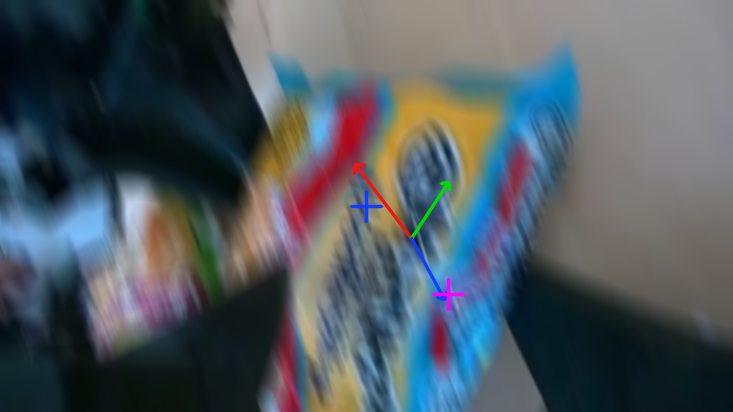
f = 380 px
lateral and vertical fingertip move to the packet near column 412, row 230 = 0.0 in to the right / 0.7 in up.
